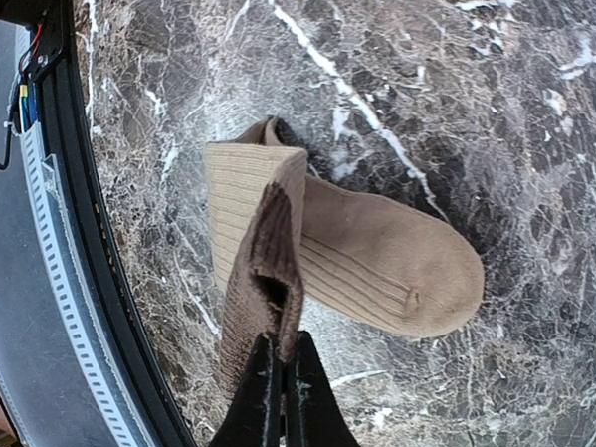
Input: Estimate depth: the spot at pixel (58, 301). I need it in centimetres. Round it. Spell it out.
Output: Twenty-nine centimetres.
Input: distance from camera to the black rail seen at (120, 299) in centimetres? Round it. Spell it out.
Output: Twenty-six centimetres.
